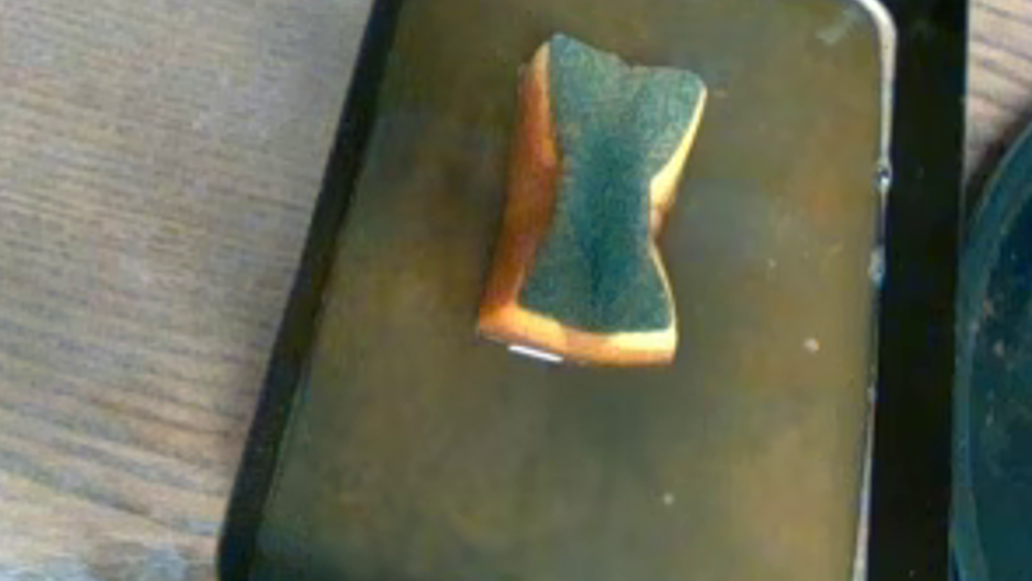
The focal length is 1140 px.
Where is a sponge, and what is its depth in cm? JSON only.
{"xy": [578, 302], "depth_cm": 31.5}
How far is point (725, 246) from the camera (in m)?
0.365
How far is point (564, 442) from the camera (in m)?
0.329
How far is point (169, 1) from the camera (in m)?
0.351
